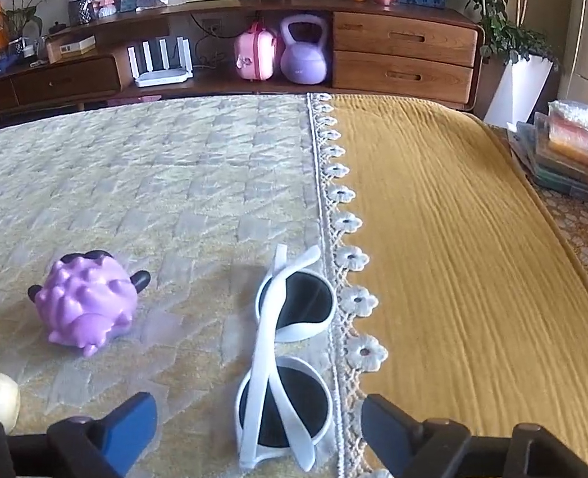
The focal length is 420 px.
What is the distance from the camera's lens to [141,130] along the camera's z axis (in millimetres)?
411

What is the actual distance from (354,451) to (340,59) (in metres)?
1.44

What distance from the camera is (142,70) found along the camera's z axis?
1.62 m

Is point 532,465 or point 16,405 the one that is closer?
point 532,465

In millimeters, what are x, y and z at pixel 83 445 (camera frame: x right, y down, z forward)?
(-43, 41, 70)

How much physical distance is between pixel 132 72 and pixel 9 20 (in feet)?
3.03

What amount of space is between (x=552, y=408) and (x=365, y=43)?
4.583 ft

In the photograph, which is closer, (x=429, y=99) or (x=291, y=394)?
(x=291, y=394)

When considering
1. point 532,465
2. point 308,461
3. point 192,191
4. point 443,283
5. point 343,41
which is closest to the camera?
point 532,465

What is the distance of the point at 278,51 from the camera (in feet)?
4.84

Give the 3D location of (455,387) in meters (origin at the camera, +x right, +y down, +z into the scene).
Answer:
(0.078, 0.068, 0.180)

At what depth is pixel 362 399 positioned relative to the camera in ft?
0.57

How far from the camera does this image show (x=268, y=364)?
0.540 feet

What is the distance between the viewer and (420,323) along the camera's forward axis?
0.694ft

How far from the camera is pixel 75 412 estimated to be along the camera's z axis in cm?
16.6

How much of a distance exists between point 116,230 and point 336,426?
7.91 inches

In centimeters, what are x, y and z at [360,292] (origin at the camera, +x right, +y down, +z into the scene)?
(3.7, 2.9, 22.7)

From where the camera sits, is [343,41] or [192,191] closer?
[192,191]

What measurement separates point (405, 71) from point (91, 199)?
1.32 metres

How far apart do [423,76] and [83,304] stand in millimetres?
1450

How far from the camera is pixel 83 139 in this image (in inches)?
16.14

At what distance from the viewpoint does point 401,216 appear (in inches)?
11.27

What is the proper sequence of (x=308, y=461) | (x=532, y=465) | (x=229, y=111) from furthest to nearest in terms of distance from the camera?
(x=229, y=111) > (x=308, y=461) > (x=532, y=465)
